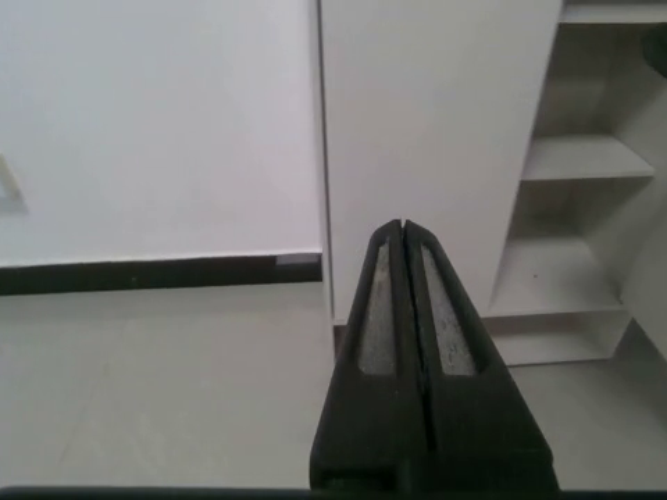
> Estimate the true distance between the spot at (592, 78) and the spot at (500, 60). Use centimetres. Leave out the unit.
30.6
> Give me the range from the camera to the spot at (609, 342). Use centimetres. Leave out the unit.
66.6
> Compare the depth of the spot at (592, 78) and the spot at (500, 60). Which is farther?
spot at (592, 78)
> What is the direct line distance between the spot at (160, 50) and the spot at (97, 403), in centimetres? Leave out the unit.
47.9
> I'm wondering how far the spot at (54, 103) is from the spot at (560, 60). Use centimetres. Leave out the unit.
68.3
> How far off is the spot at (97, 403) from whoever took this picture, in centimetres? Leave out the unit.
63.9
